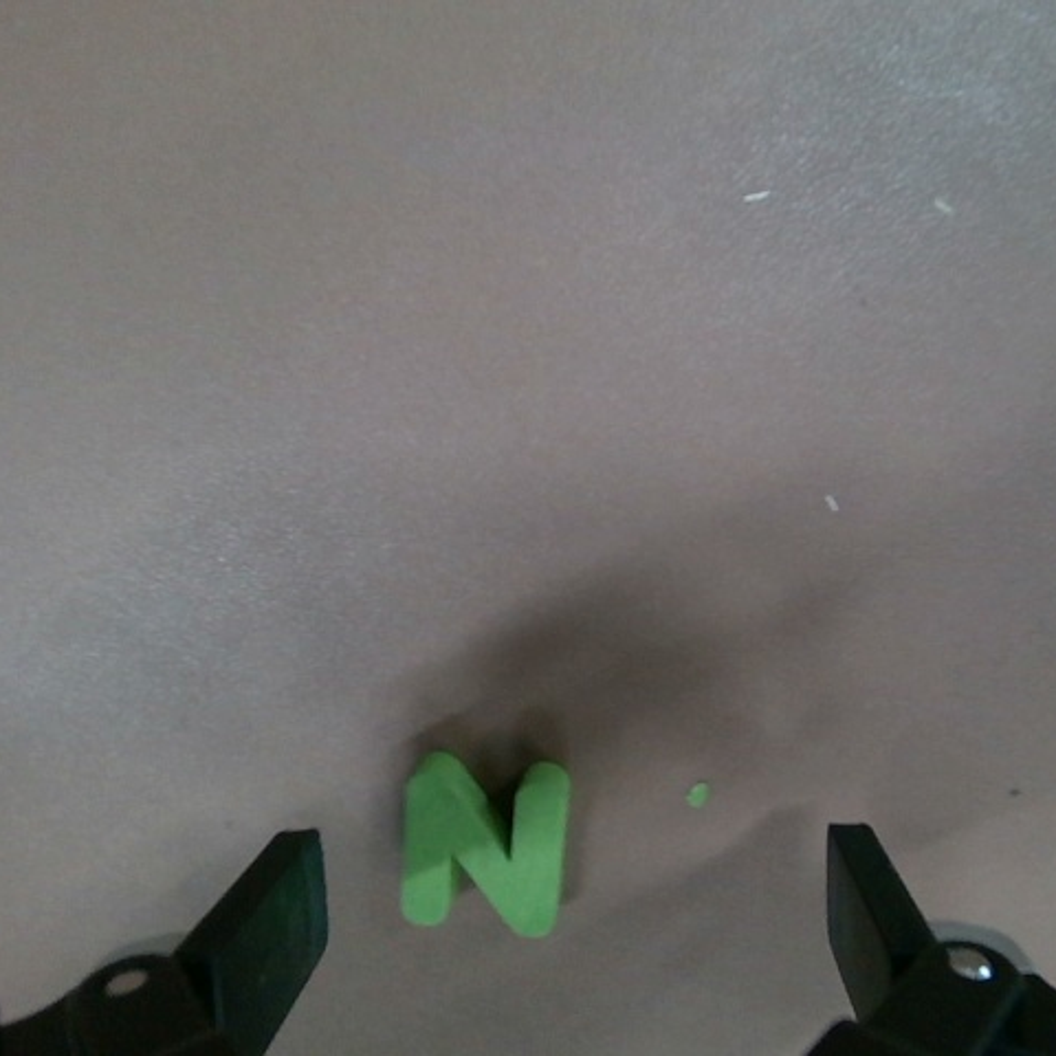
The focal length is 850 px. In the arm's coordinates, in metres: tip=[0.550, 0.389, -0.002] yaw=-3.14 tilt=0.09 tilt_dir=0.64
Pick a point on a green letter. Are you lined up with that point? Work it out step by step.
Green letter: at (454, 823)
Going straight down, the gripper lands at: (575, 841)
Error right in the picture ≈ -0.021 m
Error up in the picture ≈ 0.008 m
Picture right, in the arm's axes = (cos(yaw), sin(yaw)) = (cos(-3.14), sin(-3.14)) = (-1.000, -0.002)
Picture up, in the arm's axes = (-sin(yaw), cos(yaw)) = (0.002, -1.000)
Move = error right × picture right + error up × picture up = -0.021 × (-1.000, -0.002) + 0.008 × (0.002, -1.000) = (0.021, -0.008) m
Goal = tip + move = (0.550, 0.389) + (0.021, -0.008) = (0.571, 0.381) m
Distance to move = √(0.021² + (-0.008)²) = 0.022 m
Lined up (within 0.02 m)? 0.022 ≥ 0.02, so no
